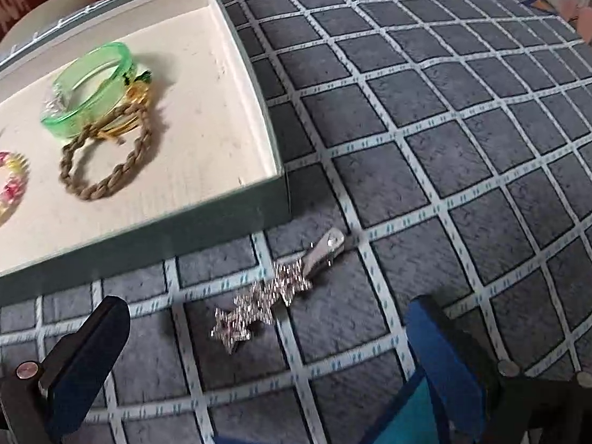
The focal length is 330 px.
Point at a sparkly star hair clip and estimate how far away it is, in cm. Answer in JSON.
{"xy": [252, 305], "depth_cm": 12.0}
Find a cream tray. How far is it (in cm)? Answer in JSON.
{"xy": [211, 182], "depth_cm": 14.8}
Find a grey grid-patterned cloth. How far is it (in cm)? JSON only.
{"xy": [493, 172], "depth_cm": 13.3}
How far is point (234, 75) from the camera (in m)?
0.181
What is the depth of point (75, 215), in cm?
14.9
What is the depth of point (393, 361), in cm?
10.5
